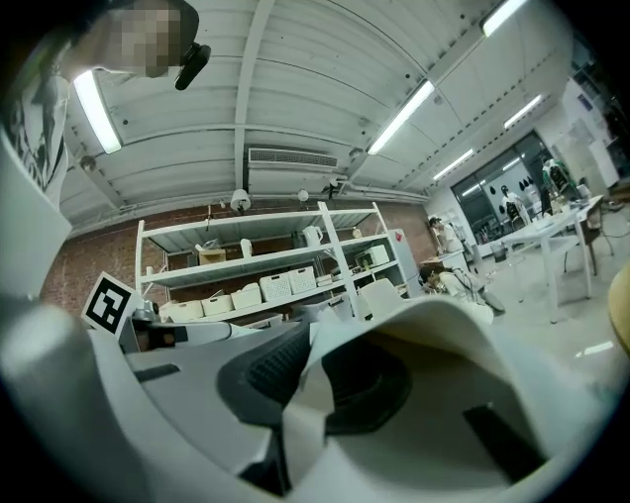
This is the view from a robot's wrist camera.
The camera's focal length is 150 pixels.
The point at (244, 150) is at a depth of 65 inches.
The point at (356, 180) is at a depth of 119 inches.
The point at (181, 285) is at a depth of 55 inches.
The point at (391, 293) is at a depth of 61 inches.
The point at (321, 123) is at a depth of 62 inches.
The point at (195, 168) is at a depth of 61 inches.
